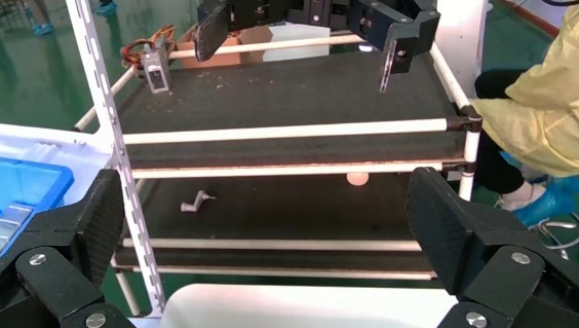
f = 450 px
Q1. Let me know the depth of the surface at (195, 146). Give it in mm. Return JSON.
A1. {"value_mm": 1202}

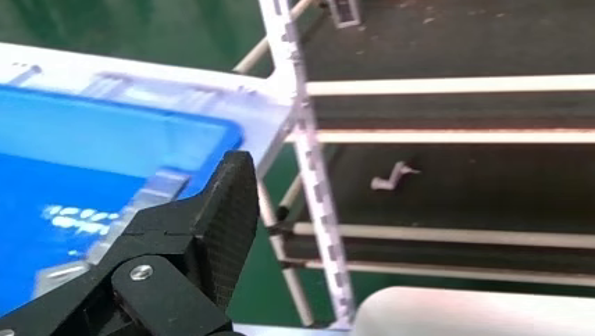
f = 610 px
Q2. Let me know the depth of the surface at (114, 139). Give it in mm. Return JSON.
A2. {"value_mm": 578}

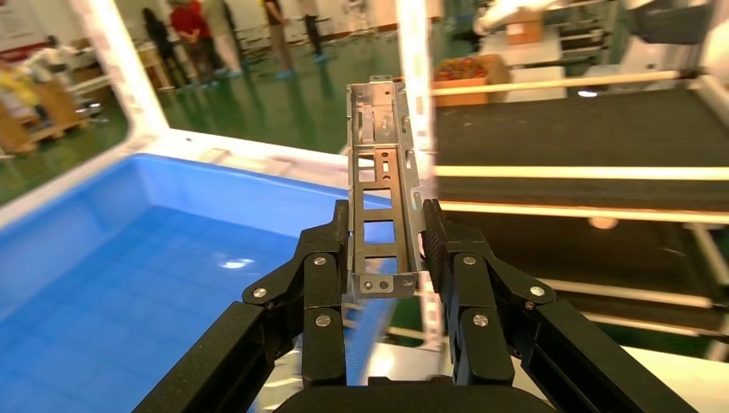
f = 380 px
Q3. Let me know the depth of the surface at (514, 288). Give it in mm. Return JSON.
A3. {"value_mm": 107}

